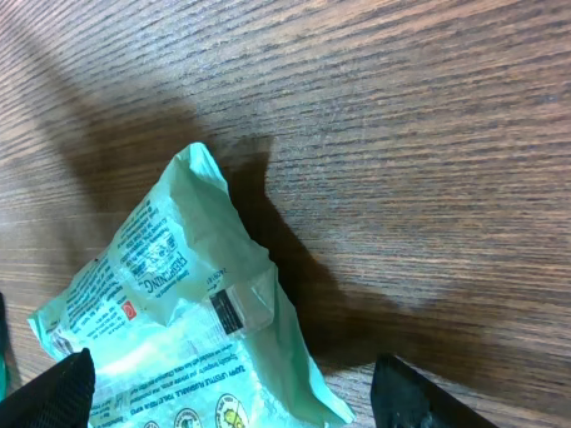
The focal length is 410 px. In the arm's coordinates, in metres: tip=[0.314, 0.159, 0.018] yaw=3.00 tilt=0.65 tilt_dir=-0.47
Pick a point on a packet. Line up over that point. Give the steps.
Packet: pixel (174, 305)
Where the gripper would land: (246, 361)
Error right in the picture ≈ -0.023 m
Error up in the picture ≈ 0.008 m
Picture right, in the arm's axes = (cos(yaw), sin(yaw)) = (cos(3.00), sin(3.00)) = (-0.990, 0.141)
Picture up, in the arm's axes = (-sin(yaw), cos(yaw)) = (-0.141, -0.990)
Move = error right × picture right + error up × picture up = -0.023 × (-0.990, 0.141) + 0.008 × (-0.141, -0.990) = (0.022, -0.011) m
Target = tip + move = (0.314, 0.159) + (0.022, -0.011) = (0.336, 0.148) m
Length of the move = √(0.022² + (-0.011)²) = 0.025 m
Lined up before the move (within 0.02 m)? 0.025 ≥ 0.02, so no
